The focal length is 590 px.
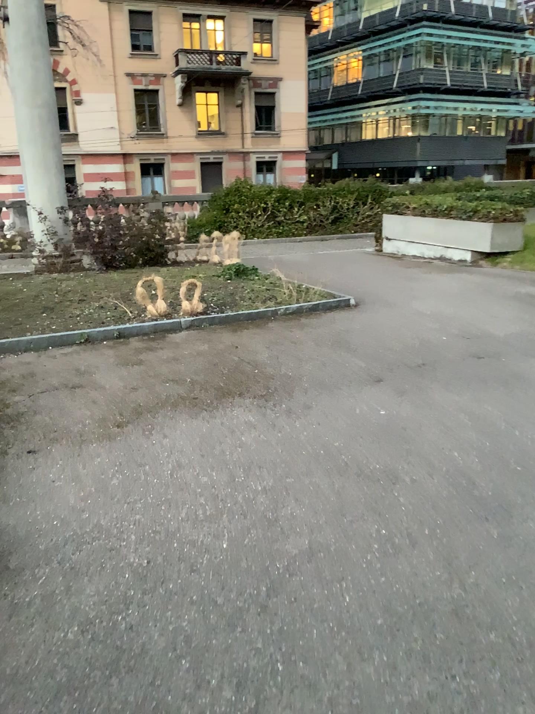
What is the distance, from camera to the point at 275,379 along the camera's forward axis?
400 centimetres

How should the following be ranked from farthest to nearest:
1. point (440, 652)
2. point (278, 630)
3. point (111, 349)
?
1. point (111, 349)
2. point (278, 630)
3. point (440, 652)

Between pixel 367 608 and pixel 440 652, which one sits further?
pixel 367 608

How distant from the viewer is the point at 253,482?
2752 millimetres

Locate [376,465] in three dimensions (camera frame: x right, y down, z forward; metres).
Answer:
(0.53, 0.56, 2.85)

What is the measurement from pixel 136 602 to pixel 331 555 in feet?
2.38

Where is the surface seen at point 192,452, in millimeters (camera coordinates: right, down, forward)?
(-385, 533, 3072)

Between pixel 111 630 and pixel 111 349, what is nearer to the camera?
pixel 111 630

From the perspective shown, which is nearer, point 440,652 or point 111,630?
point 440,652

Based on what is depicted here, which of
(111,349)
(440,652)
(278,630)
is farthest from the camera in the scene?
(111,349)

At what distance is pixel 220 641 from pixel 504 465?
5.32 ft

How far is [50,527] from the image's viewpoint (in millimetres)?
2473

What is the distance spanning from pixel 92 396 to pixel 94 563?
175cm

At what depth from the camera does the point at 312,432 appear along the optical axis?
3229mm

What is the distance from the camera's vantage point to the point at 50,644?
1.87 m

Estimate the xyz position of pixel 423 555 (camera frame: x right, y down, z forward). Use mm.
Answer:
(587, 768, 2207)

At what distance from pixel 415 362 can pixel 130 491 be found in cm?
228

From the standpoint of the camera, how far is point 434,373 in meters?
3.95

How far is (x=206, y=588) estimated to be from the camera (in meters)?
2.09

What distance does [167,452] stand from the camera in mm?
3078

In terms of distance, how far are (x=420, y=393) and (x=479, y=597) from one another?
1782 millimetres

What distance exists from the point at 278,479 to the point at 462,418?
119 centimetres

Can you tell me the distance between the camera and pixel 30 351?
4.77m
